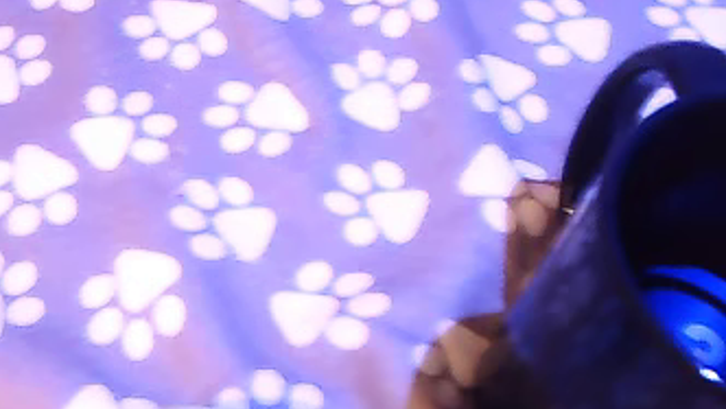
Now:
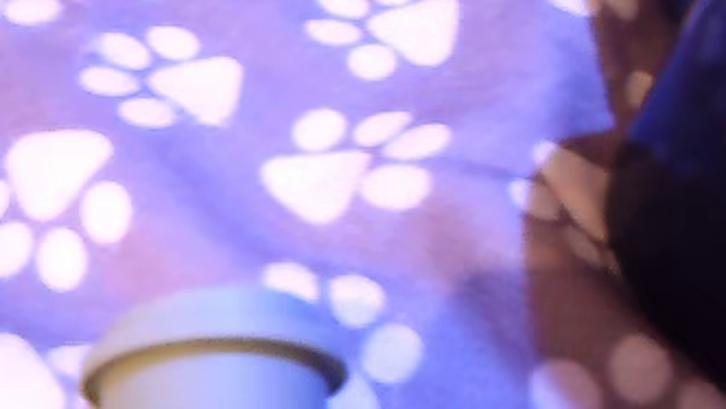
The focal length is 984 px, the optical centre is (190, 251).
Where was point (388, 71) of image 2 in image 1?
[369, 240]
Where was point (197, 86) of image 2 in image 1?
[244, 229]
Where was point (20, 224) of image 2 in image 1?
[117, 310]
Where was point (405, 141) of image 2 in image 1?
[362, 301]
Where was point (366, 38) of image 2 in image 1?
[362, 212]
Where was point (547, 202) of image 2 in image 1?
[436, 362]
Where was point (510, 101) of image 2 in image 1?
[437, 284]
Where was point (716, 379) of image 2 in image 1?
out of view
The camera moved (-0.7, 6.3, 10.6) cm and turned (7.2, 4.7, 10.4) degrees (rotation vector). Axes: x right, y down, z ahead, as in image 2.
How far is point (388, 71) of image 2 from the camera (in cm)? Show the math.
Match in image 1: (369, 240)
Lens distortion: small
Without the rotation = (369, 240) rotated by (-7.2, -4.7, -10.4) degrees = (294, 338)
Parallax in y = 338 - 71 = 267 px
Pixels from centre = 338 - 251 = 87 px
Depth = (focal length * move down - pixels from centre * move ahead) / parallax = (984 * 6.3 - 87 * 10.6) / 267 = (6199.2 - 922.2) / 267 = 5277 / 267 = 19.8 cm
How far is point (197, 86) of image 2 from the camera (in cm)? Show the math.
Match in image 1: (244, 229)
Lens distortion: small
Without the rotation = (244, 229) rotated by (-7.2, -4.7, -10.4) degrees = (170, 350)
Parallax in y = 350 - 86 = 264 px
Pixels from centre = 350 - 251 = 99 px
Depth = (focal length * move down - pixels from centre * move ahead) / parallax = (984 * 6.3 - 99 * 10.6) / 264 = (6199.2 - 1049.4) / 264 = 5149.8 / 264 = 19.5 cm
